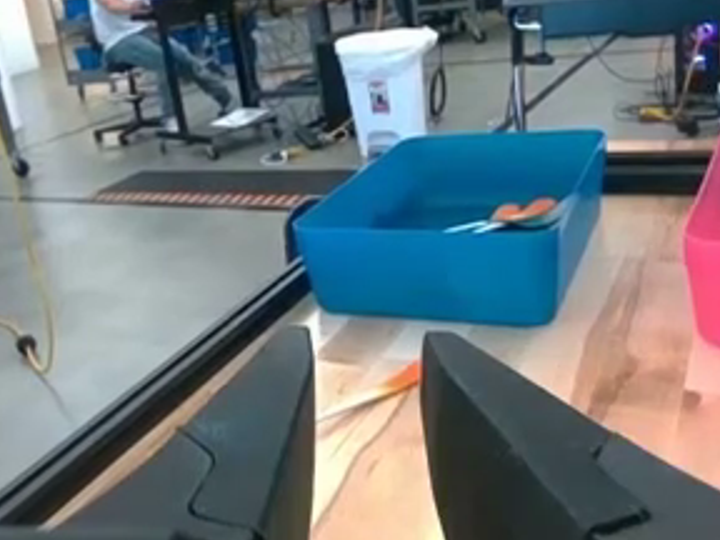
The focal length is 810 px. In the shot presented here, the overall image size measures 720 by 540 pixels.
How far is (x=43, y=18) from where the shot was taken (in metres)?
5.527

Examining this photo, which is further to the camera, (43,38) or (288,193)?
(43,38)

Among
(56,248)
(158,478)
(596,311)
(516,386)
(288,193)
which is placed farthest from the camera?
(288,193)

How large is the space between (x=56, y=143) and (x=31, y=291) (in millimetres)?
2661

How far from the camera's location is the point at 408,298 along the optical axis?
55.7 centimetres

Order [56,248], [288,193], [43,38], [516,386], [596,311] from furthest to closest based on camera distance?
[43,38], [288,193], [56,248], [596,311], [516,386]

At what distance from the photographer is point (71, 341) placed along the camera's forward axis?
269.8 cm

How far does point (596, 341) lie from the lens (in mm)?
508

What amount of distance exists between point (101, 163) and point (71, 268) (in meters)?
1.818

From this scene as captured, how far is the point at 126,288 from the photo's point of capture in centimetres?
306.3

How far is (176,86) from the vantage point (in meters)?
4.860

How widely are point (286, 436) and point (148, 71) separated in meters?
5.195

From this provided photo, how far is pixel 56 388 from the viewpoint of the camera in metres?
2.390

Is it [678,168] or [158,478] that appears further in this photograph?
[678,168]

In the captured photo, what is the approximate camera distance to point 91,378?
2.434 meters

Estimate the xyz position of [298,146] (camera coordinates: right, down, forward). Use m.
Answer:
(-0.367, -0.725, 4.692)

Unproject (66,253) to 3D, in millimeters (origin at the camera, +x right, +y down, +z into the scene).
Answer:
(-1316, -72, 3522)

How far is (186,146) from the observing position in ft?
16.707

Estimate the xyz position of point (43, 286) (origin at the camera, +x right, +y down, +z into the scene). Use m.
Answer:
(-1.282, 0.066, 3.187)

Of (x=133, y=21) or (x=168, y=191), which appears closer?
(x=168, y=191)

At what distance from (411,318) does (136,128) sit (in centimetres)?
492.0

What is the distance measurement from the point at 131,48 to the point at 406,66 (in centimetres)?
197.1

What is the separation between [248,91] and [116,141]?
106.7 centimetres
